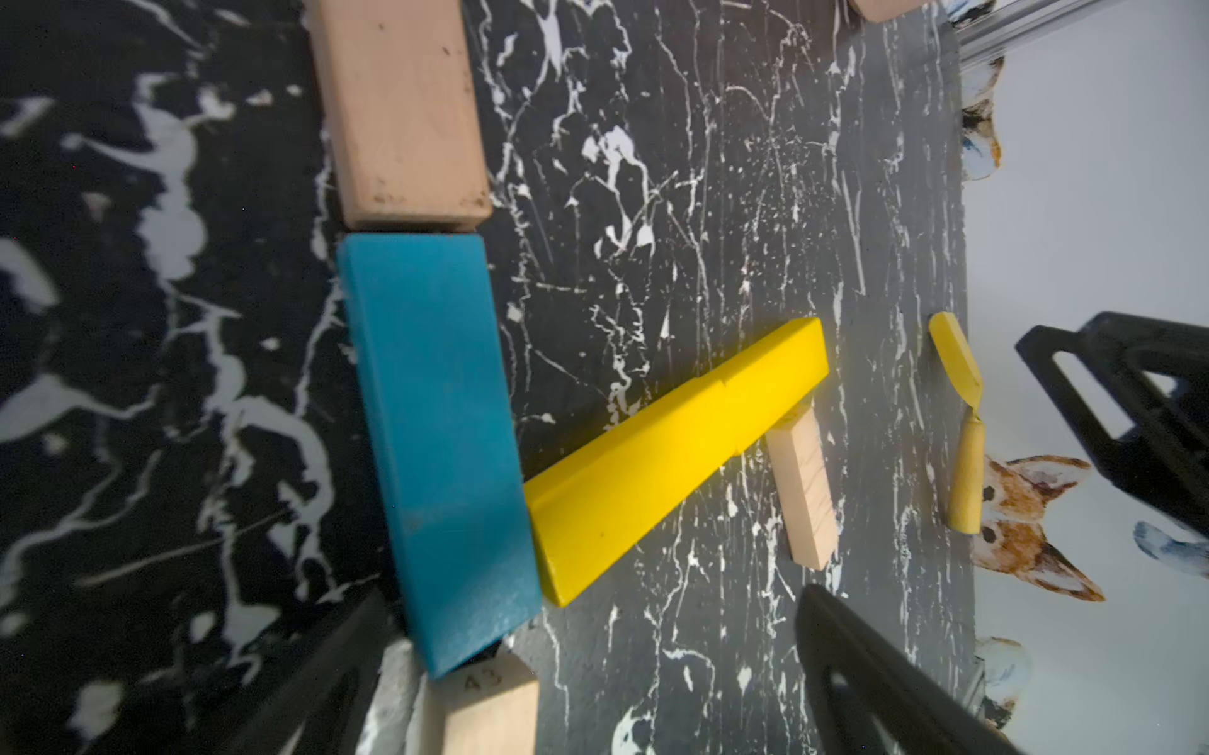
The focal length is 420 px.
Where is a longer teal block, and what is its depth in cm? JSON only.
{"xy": [417, 287], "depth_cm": 8.9}
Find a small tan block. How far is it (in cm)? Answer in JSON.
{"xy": [795, 444], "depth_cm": 19.7}
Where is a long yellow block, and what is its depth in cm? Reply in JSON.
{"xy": [611, 491], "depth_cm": 12.1}
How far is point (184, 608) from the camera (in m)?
0.077
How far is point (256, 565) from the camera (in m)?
0.084
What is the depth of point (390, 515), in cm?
8.8
